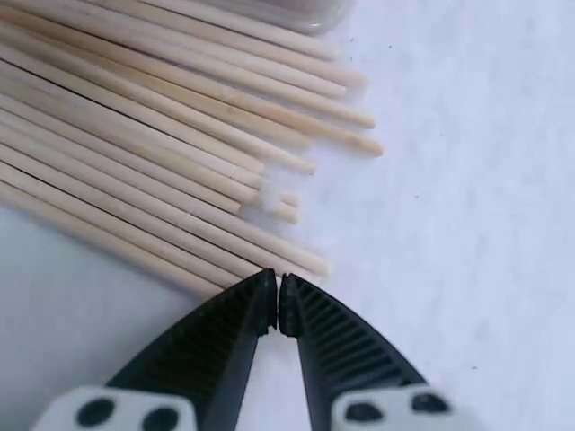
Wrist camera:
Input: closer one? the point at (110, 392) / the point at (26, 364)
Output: The point at (110, 392) is closer.
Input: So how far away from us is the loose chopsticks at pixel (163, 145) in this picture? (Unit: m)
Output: I'd estimate 0.146 metres.
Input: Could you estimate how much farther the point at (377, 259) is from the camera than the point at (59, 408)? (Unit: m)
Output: Around 0.076 metres deeper.
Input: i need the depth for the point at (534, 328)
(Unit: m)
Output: Roughly 0.152 metres.
